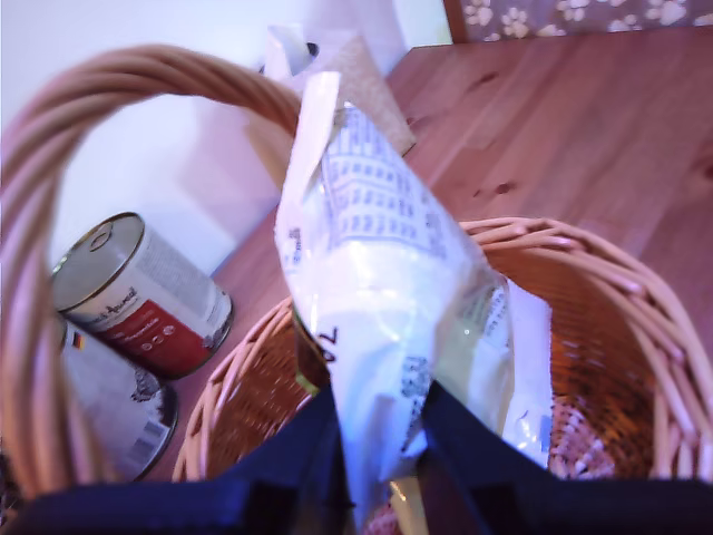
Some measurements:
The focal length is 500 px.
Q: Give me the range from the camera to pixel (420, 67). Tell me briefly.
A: From the viewpoint of this photo, pixel (420, 67) is 59.6 cm away.
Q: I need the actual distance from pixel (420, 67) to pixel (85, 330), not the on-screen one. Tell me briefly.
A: Straight-line distance, pixel (420, 67) to pixel (85, 330): 45.2 cm.
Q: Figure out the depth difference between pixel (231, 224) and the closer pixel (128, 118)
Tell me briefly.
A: Pixel (231, 224) sits deeper in the scene than pixel (128, 118), by 9.6 cm.
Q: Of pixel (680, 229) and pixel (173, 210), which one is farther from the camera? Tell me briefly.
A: Of pixel (173, 210) and pixel (680, 229), the more remote from the camera is pixel (173, 210).
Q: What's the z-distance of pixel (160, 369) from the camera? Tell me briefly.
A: The camera is separated from pixel (160, 369) by 44.0 cm.
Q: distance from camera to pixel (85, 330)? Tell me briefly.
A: The range from the camera to pixel (85, 330) is 39.3 cm.
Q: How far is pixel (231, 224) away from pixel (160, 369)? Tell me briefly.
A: Measured in 3D, the distance from pixel (231, 224) to pixel (160, 369) is 17.2 cm.
